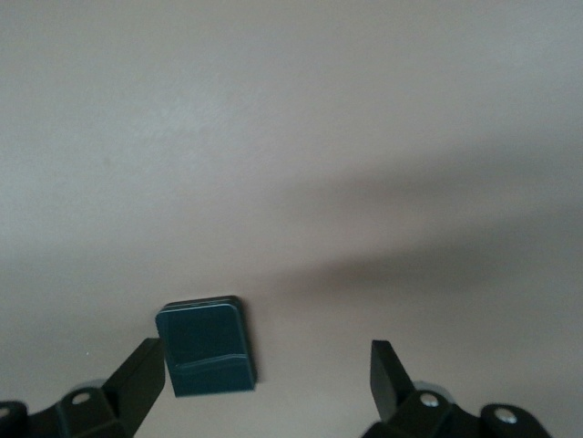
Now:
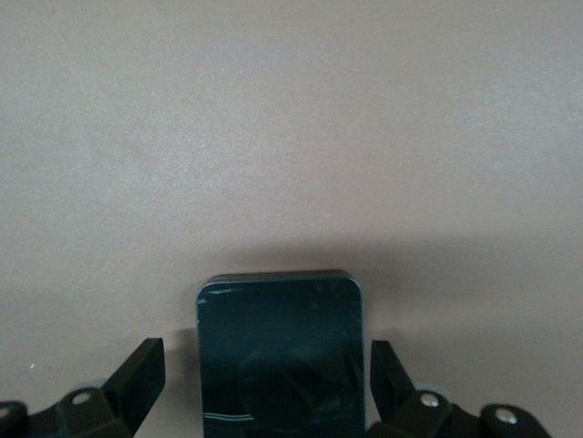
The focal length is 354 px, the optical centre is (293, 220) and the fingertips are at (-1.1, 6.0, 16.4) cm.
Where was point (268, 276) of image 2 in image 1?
[209, 301]
